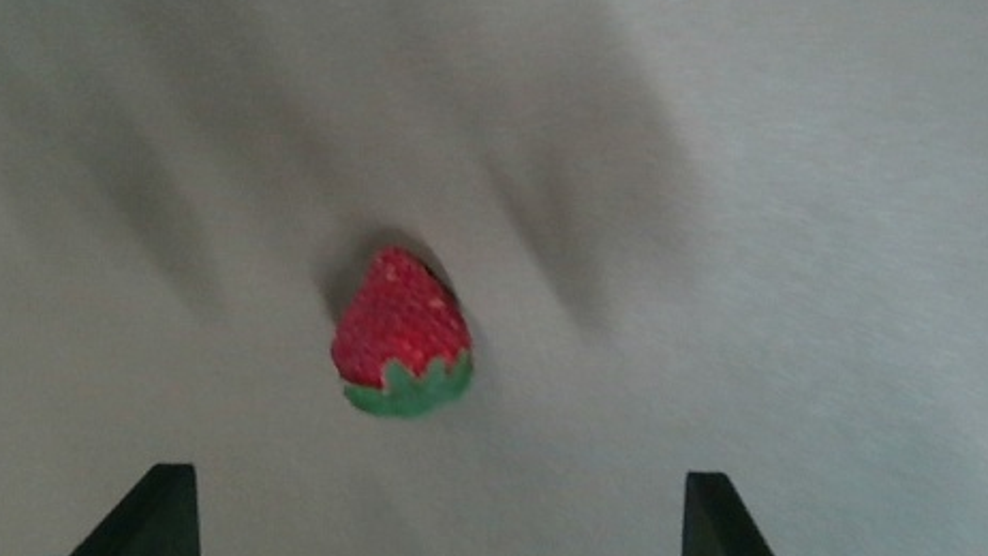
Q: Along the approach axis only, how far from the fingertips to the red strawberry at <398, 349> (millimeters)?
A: 27
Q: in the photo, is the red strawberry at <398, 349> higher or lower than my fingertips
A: higher
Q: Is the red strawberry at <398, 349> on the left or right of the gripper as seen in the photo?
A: left
